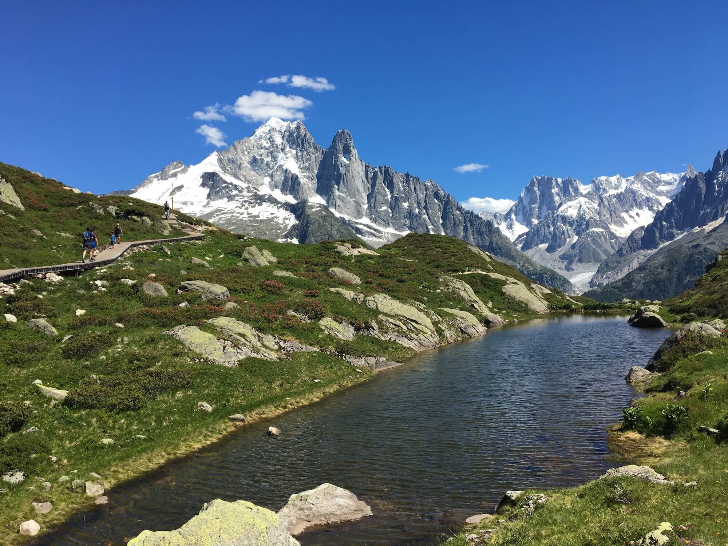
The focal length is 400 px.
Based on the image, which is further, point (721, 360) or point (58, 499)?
point (721, 360)

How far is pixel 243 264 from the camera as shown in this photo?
217 feet

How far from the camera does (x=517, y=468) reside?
795 inches

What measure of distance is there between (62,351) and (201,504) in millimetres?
18203

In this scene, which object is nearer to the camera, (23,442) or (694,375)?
(23,442)

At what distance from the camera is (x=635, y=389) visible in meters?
32.7

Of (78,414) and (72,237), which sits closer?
(78,414)

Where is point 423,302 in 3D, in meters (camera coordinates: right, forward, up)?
(10.84, 72.75, -5.40)

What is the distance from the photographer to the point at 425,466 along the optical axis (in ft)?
68.2

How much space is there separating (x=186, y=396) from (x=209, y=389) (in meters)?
1.86

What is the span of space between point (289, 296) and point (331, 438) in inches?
1152

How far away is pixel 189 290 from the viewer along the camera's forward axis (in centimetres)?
4525

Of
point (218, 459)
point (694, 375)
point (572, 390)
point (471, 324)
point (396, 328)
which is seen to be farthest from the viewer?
point (471, 324)

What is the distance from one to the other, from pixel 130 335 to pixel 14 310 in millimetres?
8868

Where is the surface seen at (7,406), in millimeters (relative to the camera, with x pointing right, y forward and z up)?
(-18338, 20547, -6861)

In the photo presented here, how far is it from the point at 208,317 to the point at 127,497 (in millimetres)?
21673

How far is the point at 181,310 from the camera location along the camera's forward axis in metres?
38.3

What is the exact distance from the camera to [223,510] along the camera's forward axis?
12.5m

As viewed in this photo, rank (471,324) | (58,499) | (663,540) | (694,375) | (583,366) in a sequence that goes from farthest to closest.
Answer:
(471,324) > (583,366) > (694,375) > (58,499) > (663,540)

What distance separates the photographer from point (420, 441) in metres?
24.1

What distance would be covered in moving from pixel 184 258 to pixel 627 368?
59134 millimetres

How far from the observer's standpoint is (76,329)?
1261 inches

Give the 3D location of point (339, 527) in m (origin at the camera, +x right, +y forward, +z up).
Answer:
(-0.99, 15.91, -10.15)
